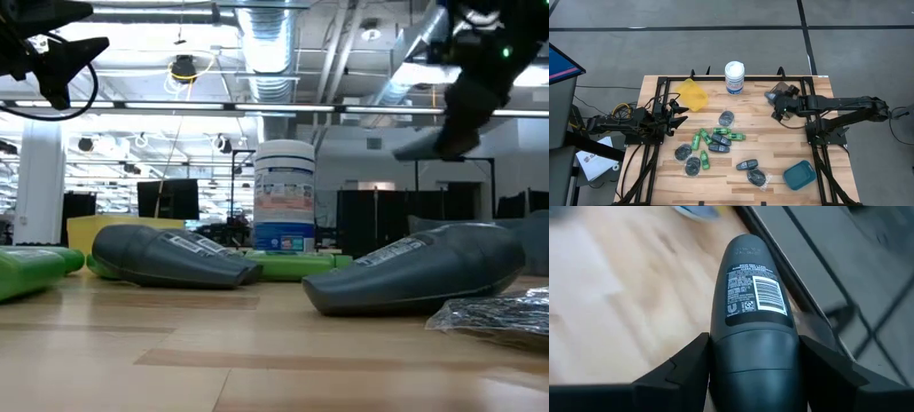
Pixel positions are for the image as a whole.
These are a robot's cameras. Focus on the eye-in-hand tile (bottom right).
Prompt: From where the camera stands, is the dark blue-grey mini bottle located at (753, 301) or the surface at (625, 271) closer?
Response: The dark blue-grey mini bottle located at (753, 301).

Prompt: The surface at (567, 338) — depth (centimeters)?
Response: 21.9 cm.

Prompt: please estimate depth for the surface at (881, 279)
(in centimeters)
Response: 217.2 cm.

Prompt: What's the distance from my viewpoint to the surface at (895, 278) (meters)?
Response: 2.299 m.

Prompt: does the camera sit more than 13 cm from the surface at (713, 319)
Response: No.

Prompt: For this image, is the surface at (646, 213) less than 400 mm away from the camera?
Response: Yes.

